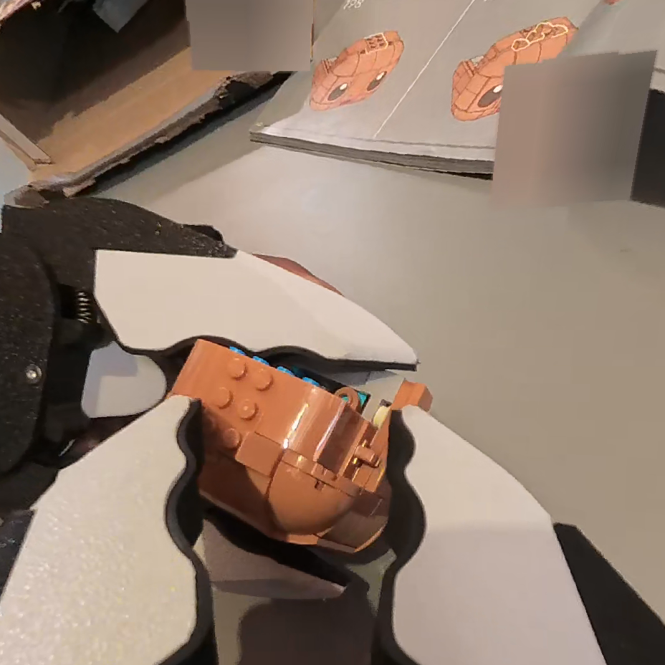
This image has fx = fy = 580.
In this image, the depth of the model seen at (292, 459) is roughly 13 cm.
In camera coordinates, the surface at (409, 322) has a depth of 24 cm.
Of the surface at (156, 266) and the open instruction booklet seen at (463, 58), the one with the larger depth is the open instruction booklet seen at (463, 58).
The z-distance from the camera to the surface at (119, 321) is 16 cm.
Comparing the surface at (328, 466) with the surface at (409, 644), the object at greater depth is the surface at (328, 466).
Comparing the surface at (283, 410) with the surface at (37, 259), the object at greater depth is the surface at (37, 259).
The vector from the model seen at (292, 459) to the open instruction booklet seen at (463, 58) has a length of 24 cm.
